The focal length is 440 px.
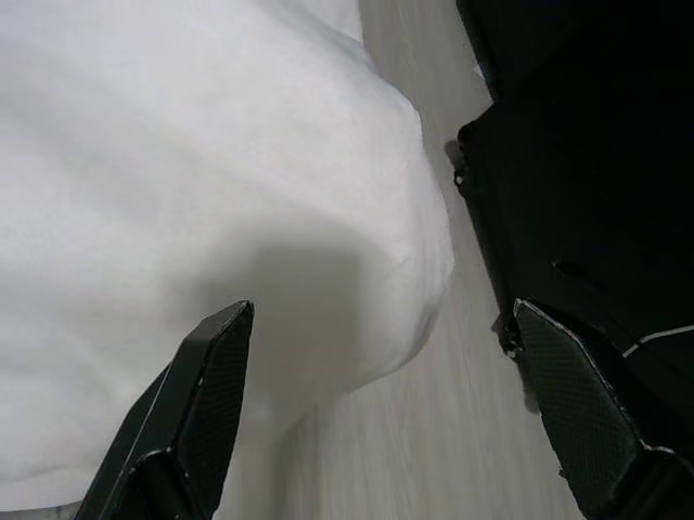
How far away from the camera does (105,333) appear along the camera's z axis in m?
0.130

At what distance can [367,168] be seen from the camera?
17.7 cm

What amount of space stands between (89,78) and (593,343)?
0.512ft

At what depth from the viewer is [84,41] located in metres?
0.138

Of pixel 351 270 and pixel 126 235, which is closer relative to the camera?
pixel 126 235

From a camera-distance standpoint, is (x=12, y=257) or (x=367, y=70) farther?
(x=367, y=70)

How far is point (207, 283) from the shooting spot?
0.461 ft

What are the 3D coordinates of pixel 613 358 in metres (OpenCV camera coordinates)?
(0.050, 0.019, 0.081)

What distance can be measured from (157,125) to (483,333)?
28.49 inches

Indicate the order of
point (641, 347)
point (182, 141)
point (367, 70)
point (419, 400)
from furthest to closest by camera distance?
point (419, 400)
point (641, 347)
point (367, 70)
point (182, 141)

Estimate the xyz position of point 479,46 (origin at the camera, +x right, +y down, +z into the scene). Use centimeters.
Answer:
(25.4, -40.2, 84.0)

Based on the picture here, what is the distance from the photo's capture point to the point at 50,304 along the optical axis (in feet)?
0.402

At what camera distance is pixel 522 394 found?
770mm

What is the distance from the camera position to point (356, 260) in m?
0.175

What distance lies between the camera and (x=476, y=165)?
0.772 meters

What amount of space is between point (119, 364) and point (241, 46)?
11.9cm
